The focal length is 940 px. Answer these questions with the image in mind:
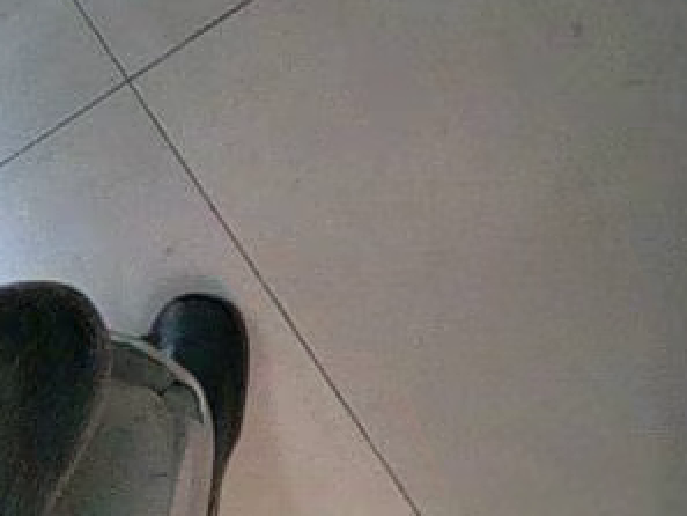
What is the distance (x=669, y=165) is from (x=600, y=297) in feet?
0.325

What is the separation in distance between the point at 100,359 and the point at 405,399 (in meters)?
0.536

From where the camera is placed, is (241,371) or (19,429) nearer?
(19,429)

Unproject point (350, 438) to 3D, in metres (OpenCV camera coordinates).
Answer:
(0.005, 0.121, 0.630)

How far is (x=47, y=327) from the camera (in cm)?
8.8

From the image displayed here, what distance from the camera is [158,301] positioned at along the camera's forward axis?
24.26 inches

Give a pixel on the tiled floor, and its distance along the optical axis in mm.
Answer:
(519, 65), 618 mm

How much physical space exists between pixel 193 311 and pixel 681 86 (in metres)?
0.354

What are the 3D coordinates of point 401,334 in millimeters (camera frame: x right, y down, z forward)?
(38, 51, 627)

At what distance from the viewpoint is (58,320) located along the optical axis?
0.092 metres

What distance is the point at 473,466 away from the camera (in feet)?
2.087

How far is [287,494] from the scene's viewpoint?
63.0cm

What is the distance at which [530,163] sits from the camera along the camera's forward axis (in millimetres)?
623

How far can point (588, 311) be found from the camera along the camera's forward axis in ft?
2.073

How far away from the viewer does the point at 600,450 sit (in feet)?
2.099

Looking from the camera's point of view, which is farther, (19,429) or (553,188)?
(553,188)

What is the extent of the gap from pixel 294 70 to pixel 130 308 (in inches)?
7.45
